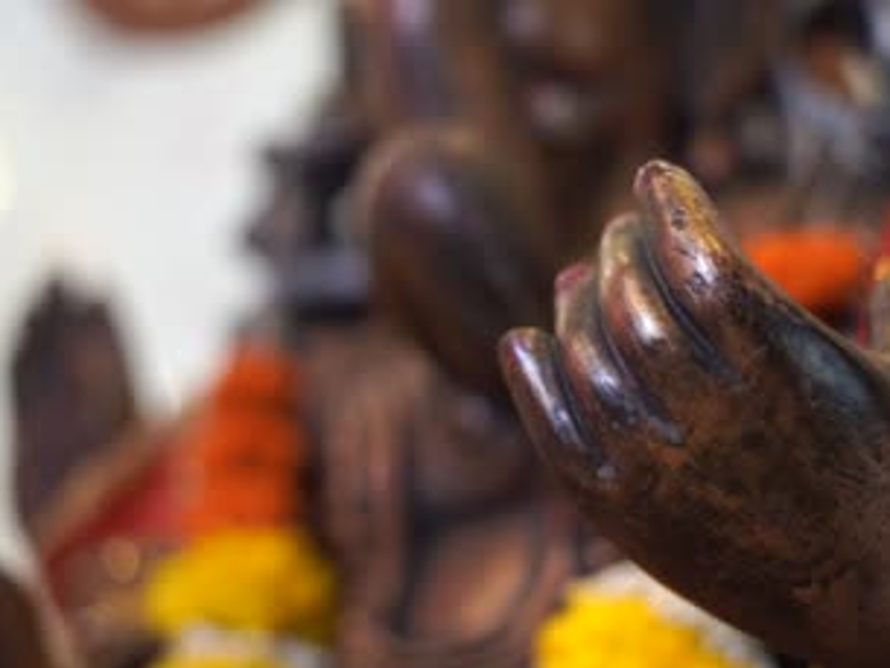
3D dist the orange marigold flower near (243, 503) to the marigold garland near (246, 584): 0.036 metres
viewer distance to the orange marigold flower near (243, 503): 0.776 metres
